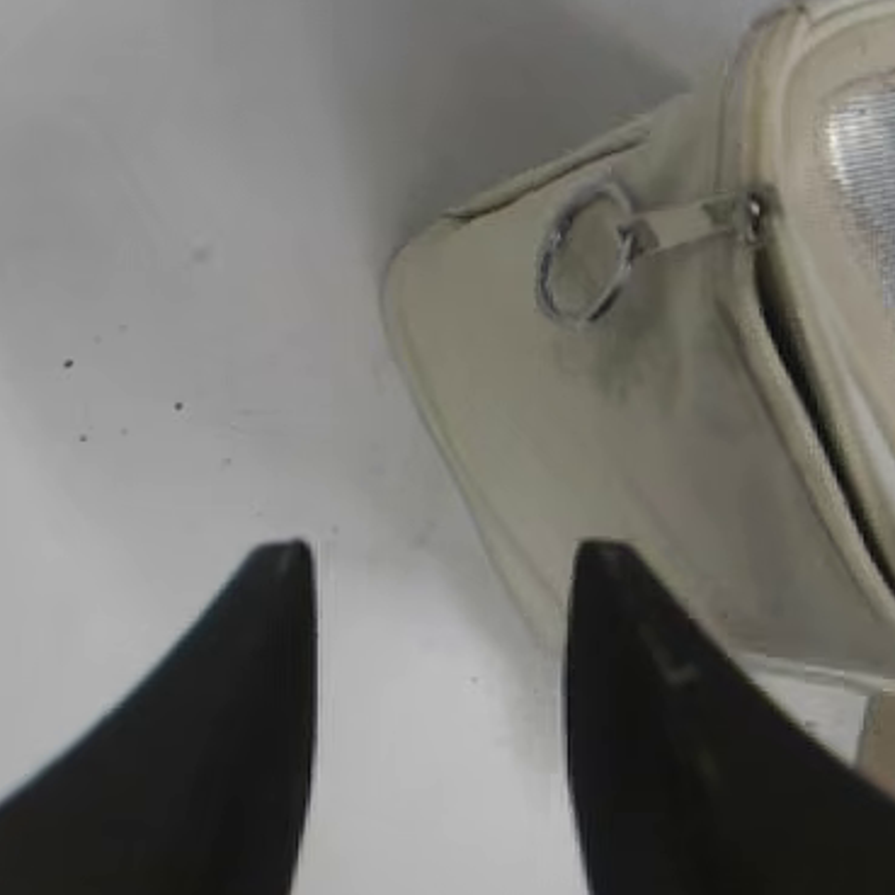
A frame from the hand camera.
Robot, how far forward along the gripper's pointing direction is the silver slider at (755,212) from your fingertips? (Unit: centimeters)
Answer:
Approximately 9.0 centimeters
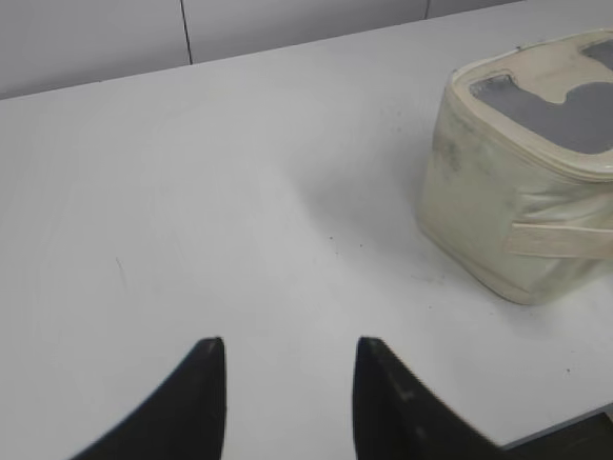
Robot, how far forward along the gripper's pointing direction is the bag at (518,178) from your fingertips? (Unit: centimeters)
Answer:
Approximately 23.5 centimeters
